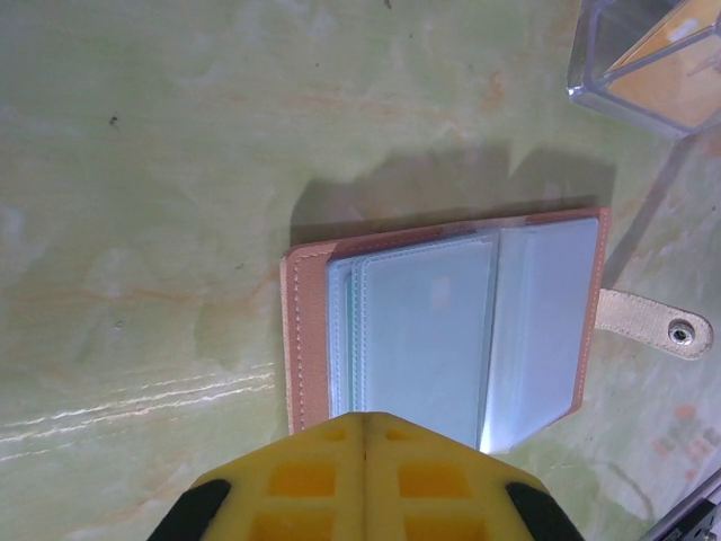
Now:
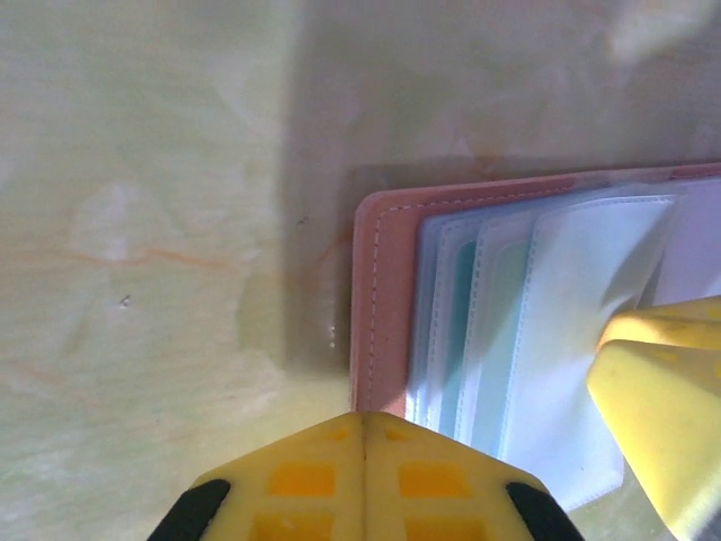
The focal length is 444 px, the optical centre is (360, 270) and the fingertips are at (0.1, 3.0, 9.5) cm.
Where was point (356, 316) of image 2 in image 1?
[286, 332]
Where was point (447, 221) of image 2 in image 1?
[343, 262]
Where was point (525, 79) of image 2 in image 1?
[396, 163]
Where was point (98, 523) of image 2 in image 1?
[96, 486]
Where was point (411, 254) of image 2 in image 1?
[323, 286]
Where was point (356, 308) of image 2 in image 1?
[285, 326]
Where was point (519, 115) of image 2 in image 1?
[395, 187]
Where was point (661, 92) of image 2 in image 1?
[508, 162]
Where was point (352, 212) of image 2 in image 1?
[275, 259]
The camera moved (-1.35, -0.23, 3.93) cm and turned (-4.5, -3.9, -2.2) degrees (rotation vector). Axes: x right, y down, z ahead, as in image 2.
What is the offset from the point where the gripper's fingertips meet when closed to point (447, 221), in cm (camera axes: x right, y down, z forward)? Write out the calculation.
In image 1: (343, 262)
Lens distortion: small
Without the rotation = (343, 262) rotated by (4.5, 3.9, 2.2) degrees = (374, 227)
Shift in x = 374 - 447 = -73 px
Pixels from centre = 374 - 360 = 14 px
Depth = (focal length · move right - pixels from centre · move ahead) / shift = (444 · (-1.35) - 14 · 3.93) / (-73) = (-599.4 - 55.02) / (-73) = -654.42 / (-73) = 9.0 cm
Right of the camera = (x - centre x) · depth / focal length = (447 - 360) · 9.0 / 444 = 1.8 cm
Down from the camera = (y - centre y) · depth / focal length = (221 - 270) · 9.0 / 444 = -1.0 cm
From the fingertips = (right, down, depth) - fingertips = (1.8, -1.0, 9.0) - (0.1, 3.0, 9.5) = (1.7, -4.0, -0.5) cm
If I closed now, would that point be between the fingertips? no
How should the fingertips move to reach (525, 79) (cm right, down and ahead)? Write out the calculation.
In image 1: (396, 163)
Lens distortion: small
Without the rotation = (396, 163) rotated by (4.5, 3.9, 2.2) degrees = (433, 126)
Shift in x = 433 - 525 = -92 px
Pixels from centre = 433 - 360 = 73 px
Depth = (focal length · move right - pixels from centre · move ahead) / shift = (444 · (-1.35) - 73 · 3.93) / (-92) = (-599.4 - 286.89) / (-92) = -886.29 / (-92) = 9.6 cm
Right of the camera = (x - centre x) · depth / focal length = (525 - 360) · 9.6 / 444 = 3.6 cm
Down from the camera = (y - centre y) · depth / focal length = (79 - 270) · 9.6 / 444 = -4.1 cm
From the fingertips = (right, down, depth) - fingertips = (3.6, -4.1, 9.6) - (0.1, 3.0, 9.5) = (3.5, -7.1, 0.1) cm
If I closed now, would that point be between the fingertips? no
